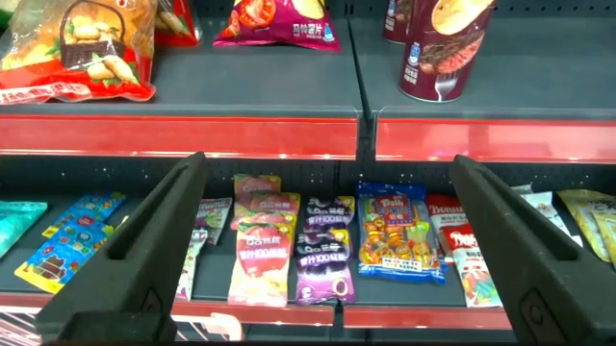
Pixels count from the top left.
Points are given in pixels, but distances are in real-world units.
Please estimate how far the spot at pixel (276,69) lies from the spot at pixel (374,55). 13.0 cm
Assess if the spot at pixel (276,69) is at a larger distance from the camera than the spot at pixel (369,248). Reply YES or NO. NO
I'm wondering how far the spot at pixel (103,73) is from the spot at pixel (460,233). 64.9 cm
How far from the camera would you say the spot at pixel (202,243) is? 63.4 cm
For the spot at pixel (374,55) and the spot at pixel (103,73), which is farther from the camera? the spot at pixel (374,55)
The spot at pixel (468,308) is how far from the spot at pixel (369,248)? 20.5 cm
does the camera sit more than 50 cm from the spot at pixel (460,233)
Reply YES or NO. YES
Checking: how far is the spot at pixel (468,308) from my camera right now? 58.2 cm
